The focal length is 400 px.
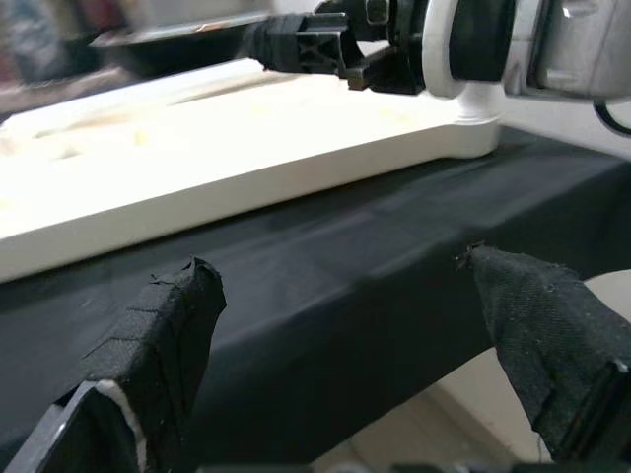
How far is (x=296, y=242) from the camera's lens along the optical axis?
29.7cm

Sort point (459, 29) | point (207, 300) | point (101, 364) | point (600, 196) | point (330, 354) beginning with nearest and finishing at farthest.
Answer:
point (101, 364), point (207, 300), point (459, 29), point (330, 354), point (600, 196)

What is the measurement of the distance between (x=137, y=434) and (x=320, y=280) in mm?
200

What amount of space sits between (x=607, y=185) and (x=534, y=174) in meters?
0.063

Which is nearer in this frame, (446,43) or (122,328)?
(122,328)

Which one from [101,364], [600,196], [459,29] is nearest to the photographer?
[101,364]

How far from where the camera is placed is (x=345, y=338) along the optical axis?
25.9 centimetres

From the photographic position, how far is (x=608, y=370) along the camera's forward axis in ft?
0.201

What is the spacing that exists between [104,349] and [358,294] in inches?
7.89

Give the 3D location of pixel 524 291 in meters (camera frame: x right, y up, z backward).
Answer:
(0.043, -0.011, -0.082)

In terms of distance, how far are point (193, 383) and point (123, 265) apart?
0.235m

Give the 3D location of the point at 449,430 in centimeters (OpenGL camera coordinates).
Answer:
(29.9, -42.6, -88.6)

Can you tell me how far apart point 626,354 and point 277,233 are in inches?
10.22

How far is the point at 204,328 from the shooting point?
9.2 cm

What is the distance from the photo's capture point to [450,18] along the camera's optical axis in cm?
17.1

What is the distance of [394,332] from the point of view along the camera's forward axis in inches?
10.92

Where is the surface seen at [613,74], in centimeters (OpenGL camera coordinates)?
(11.8, 6.6, -15.5)

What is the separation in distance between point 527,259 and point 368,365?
20.6 centimetres

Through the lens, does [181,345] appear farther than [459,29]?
No

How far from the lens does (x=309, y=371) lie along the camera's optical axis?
0.828 ft

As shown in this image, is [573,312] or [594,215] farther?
[594,215]

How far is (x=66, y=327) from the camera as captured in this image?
0.243 m

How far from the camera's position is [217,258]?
287 mm
